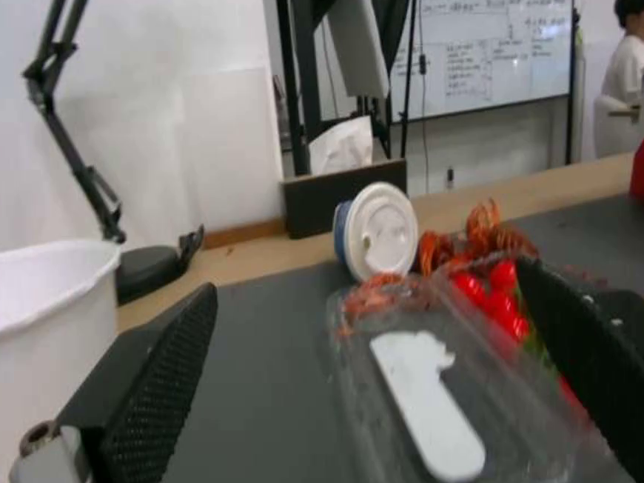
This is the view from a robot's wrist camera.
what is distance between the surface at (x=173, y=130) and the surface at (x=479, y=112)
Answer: ~109.3 inches
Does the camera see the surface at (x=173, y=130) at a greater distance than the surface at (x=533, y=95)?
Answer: no
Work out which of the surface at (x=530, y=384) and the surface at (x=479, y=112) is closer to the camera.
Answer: the surface at (x=530, y=384)
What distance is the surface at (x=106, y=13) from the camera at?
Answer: ~25.4 inches
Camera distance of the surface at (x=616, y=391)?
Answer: ~3.0 inches
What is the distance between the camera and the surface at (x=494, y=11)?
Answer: ~101.9 inches
